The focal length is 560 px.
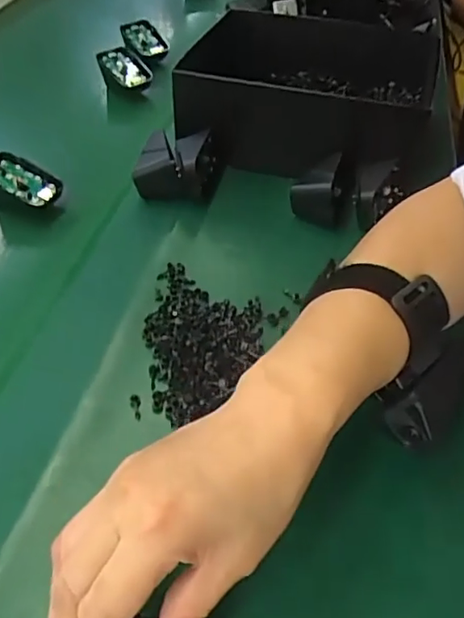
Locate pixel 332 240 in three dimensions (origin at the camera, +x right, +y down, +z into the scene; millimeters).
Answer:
(86, -58, 474)

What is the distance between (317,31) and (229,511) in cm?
53.5

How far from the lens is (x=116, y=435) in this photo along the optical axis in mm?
340

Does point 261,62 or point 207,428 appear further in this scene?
point 261,62

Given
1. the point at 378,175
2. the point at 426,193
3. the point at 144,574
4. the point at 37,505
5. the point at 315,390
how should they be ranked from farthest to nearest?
the point at 378,175
the point at 426,193
the point at 37,505
the point at 315,390
the point at 144,574

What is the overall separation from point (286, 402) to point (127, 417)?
142mm

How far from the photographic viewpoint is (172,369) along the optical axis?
36.9 cm

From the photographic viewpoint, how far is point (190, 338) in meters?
0.383

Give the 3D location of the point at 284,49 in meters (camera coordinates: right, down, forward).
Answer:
(0.056, -0.278, 0.599)

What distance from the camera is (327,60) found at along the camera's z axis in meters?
0.607

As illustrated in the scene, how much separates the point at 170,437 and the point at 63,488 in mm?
98

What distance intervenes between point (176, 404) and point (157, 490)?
0.139 meters

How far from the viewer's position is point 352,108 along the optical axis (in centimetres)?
47.3

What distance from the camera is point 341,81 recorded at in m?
0.616

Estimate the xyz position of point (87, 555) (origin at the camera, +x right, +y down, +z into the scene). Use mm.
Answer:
(-57, 97, 217)

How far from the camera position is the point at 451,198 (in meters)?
0.326

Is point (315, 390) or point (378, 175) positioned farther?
point (378, 175)

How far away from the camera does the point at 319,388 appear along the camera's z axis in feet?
0.802

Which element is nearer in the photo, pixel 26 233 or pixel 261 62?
pixel 26 233

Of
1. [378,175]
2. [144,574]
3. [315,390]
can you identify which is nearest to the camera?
[144,574]

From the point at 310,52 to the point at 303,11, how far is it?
80 mm

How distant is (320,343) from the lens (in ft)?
0.865

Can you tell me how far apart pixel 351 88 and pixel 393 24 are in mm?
160
